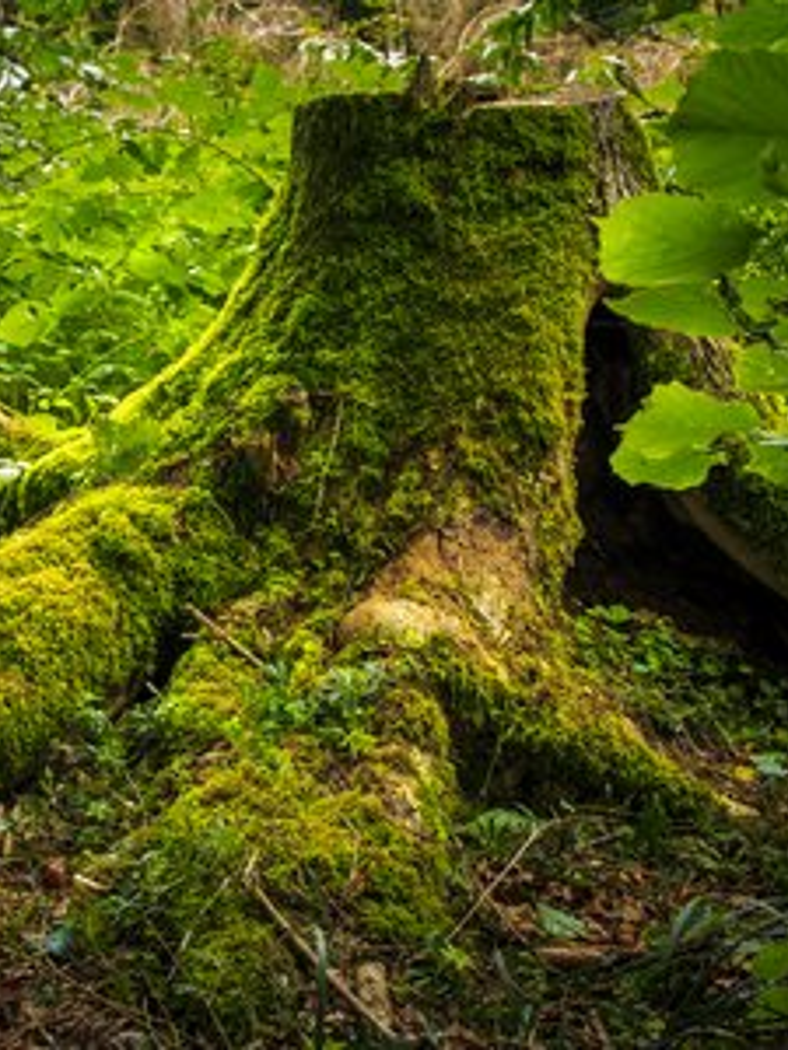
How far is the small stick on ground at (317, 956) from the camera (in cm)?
237.6
